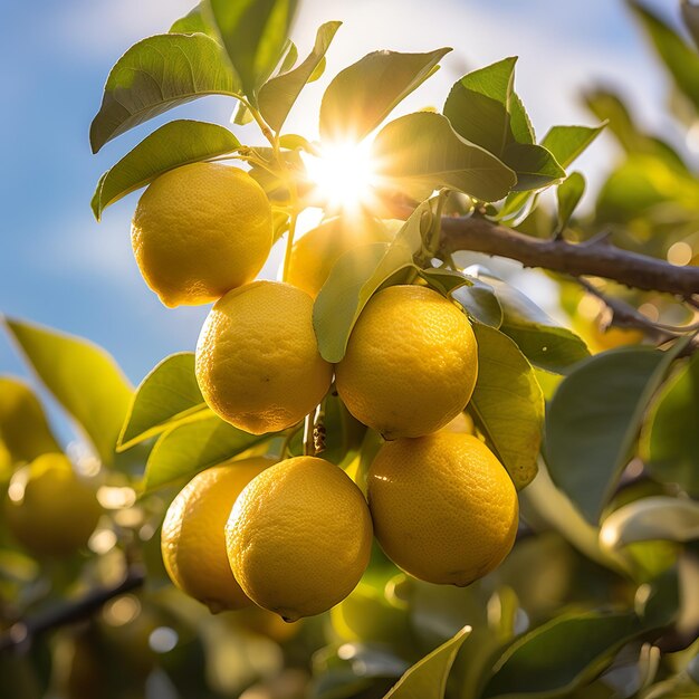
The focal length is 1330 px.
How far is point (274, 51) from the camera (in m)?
0.626
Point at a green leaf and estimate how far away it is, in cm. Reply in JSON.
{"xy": [600, 422], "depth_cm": 60.0}
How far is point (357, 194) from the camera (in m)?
0.675
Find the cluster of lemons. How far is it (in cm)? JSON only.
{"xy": [283, 384], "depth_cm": 58.4}
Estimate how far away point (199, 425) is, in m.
0.717
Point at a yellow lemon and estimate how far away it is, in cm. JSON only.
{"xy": [299, 537], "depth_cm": 58.1}
